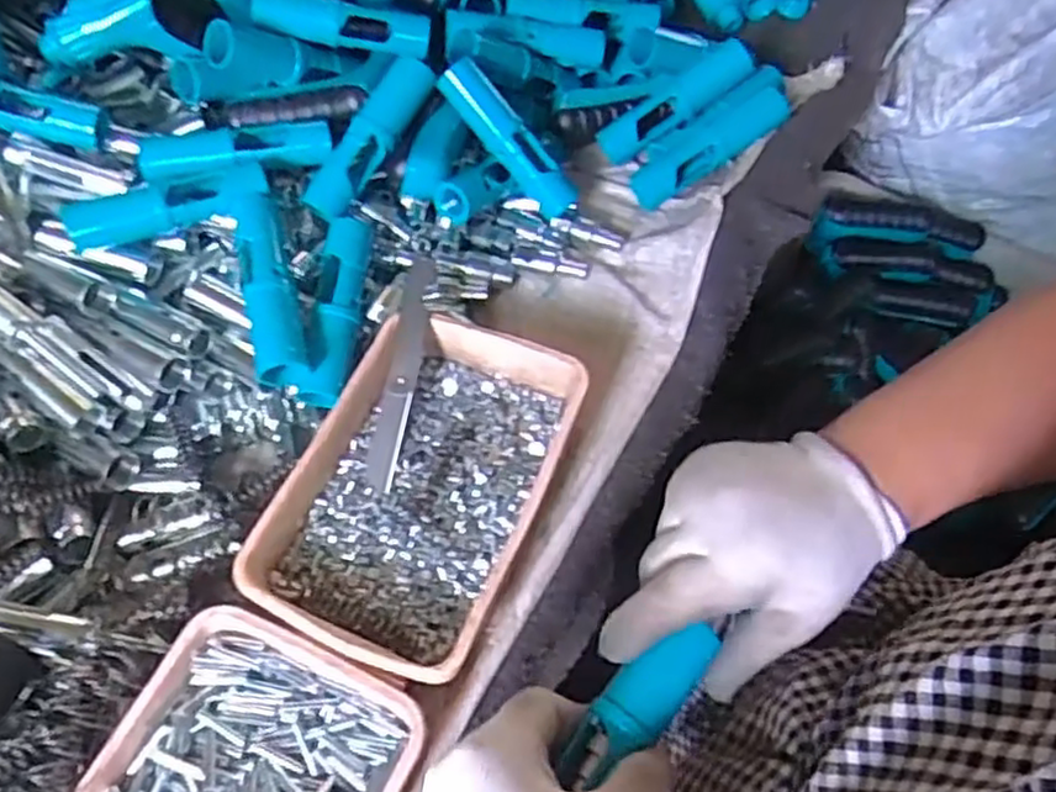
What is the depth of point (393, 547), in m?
0.459
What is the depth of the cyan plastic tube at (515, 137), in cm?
57.8
